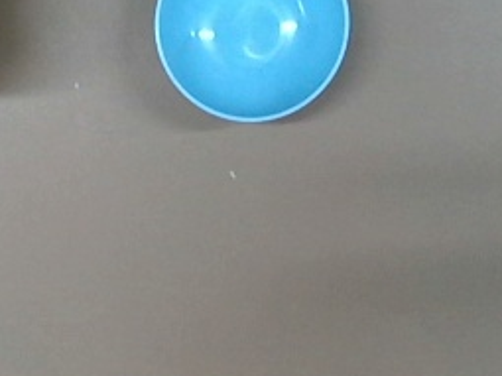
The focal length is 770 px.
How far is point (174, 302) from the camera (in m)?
0.615
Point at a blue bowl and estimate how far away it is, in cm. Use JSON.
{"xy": [254, 2], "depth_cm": 56.4}
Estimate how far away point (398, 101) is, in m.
0.588
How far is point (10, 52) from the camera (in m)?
0.595
